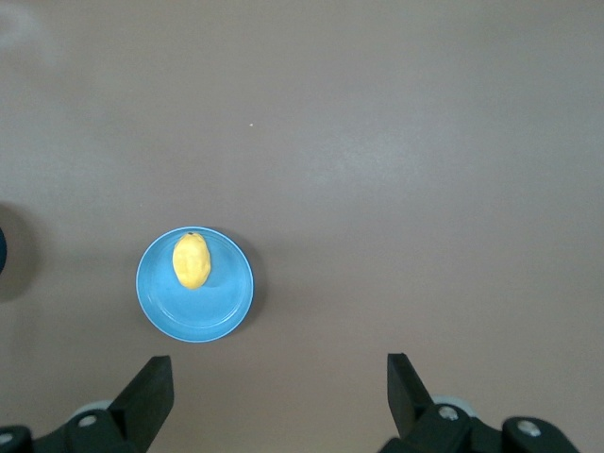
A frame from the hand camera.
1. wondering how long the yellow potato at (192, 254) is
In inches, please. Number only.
3.5
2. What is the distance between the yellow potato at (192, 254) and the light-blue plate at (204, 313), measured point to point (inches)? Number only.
4.9
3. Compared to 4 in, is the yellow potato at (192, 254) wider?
no
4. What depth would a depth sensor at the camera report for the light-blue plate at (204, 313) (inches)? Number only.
24.7
